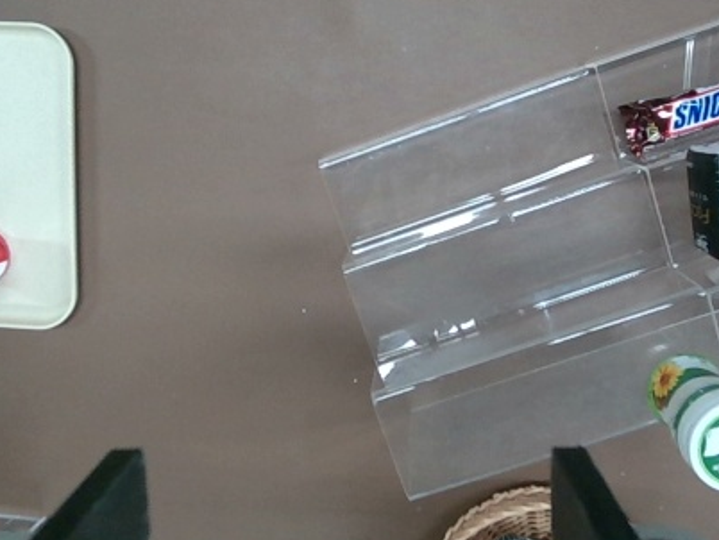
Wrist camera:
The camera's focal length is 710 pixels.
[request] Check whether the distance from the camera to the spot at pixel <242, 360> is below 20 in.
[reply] no
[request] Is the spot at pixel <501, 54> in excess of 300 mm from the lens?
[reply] yes
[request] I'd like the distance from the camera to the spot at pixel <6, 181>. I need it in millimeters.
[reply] 620
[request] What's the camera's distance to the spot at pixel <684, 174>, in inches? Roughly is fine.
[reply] 22
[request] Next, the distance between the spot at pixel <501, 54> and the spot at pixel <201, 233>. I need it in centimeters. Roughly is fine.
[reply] 29
